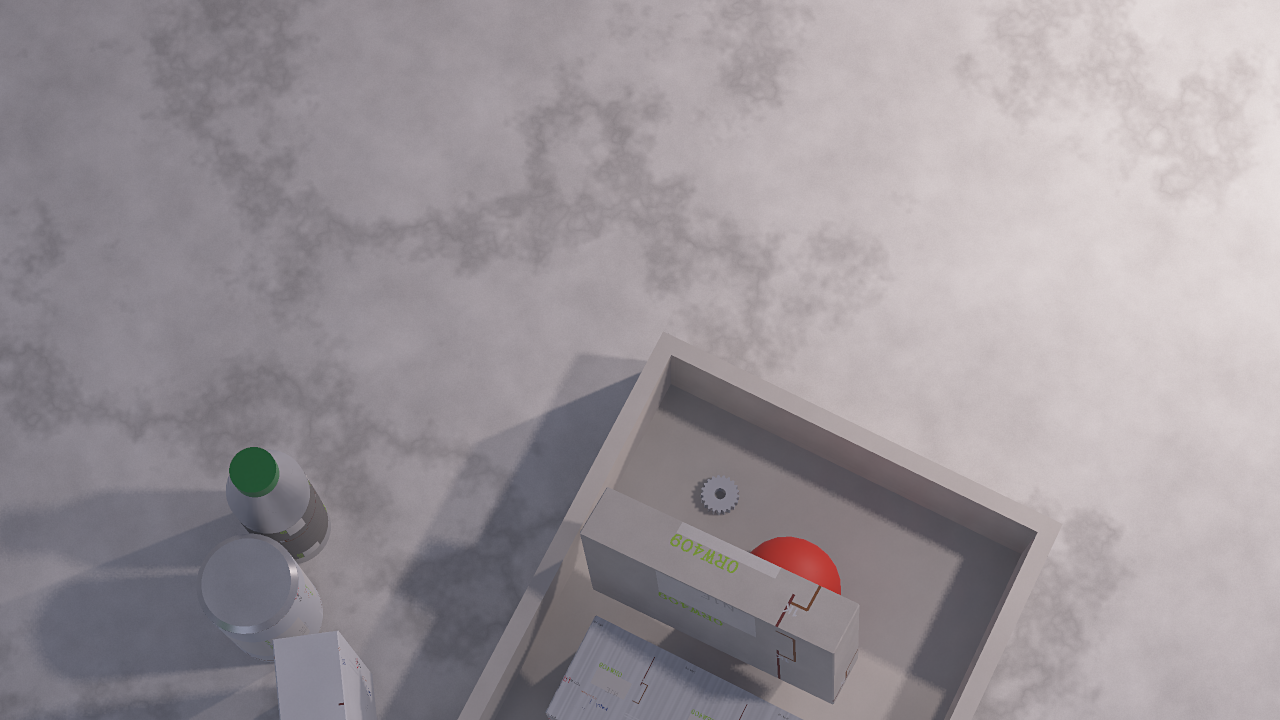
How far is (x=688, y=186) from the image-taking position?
1.675 meters

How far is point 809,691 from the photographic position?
4.859ft

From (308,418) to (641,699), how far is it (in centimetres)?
32.9

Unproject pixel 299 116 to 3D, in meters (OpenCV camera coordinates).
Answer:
(-0.254, -0.181, 1.693)

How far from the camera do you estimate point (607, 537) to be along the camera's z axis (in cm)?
144.8

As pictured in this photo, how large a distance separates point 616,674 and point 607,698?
0.017m

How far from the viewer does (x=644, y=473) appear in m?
1.609

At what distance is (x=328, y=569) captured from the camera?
159.4cm

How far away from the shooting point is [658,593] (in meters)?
1.471

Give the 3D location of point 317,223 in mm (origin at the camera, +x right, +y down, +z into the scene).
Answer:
(-237, -100, 1669)

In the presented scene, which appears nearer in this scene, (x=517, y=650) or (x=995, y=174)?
(x=517, y=650)

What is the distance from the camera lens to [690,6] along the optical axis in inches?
67.59

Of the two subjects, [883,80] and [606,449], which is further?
[883,80]

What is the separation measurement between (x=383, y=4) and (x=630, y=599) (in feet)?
1.682

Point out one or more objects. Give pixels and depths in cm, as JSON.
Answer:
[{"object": "gear", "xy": [720, 503], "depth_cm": 159.3}, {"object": "box", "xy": [721, 595], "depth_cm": 142.3}]

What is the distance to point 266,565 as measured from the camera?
1.471 metres

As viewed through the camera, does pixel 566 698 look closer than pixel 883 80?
Yes

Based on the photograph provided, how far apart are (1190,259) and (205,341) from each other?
2.355 feet
